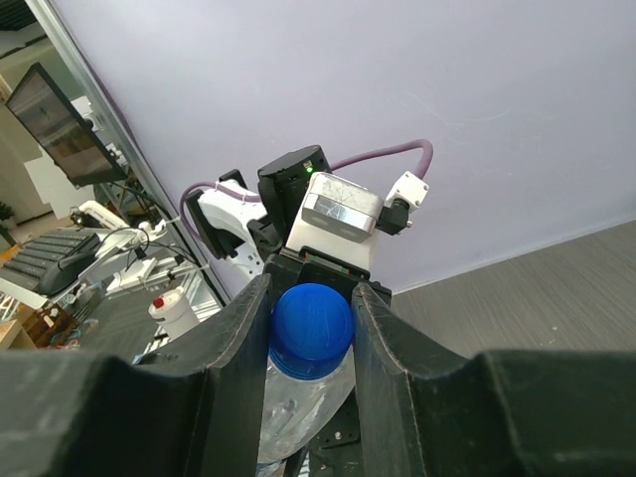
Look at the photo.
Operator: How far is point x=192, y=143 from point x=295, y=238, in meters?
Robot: 0.627 meters
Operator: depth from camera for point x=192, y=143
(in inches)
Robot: 31.5 inches
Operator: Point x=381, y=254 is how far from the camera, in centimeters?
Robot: 92.4 centimeters
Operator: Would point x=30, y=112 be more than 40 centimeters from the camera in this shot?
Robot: yep
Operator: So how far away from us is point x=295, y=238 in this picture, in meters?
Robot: 0.258 meters
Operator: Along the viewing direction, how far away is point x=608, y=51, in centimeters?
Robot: 71.7 centimeters
